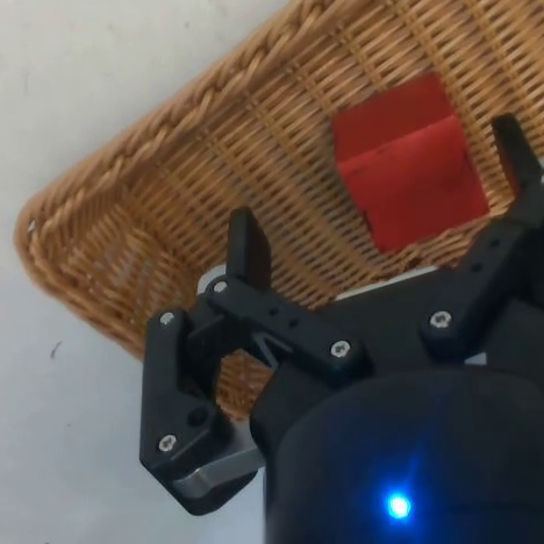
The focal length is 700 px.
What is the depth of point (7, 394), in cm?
45.9
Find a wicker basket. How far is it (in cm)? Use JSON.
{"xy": [147, 230], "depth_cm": 36.2}
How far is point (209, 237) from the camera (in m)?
0.365
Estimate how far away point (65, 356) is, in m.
0.438
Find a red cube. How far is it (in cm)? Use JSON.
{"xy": [410, 162], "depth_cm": 28.1}
